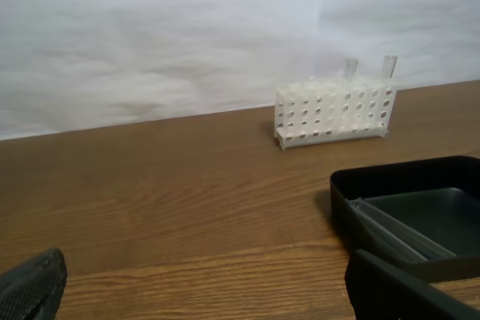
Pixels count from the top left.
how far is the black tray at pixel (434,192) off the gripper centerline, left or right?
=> 27.5 cm to the right.
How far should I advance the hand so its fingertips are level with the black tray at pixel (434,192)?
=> 23.2 cm.
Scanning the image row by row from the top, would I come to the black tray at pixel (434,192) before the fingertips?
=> Yes.
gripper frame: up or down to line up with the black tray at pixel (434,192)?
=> Down.
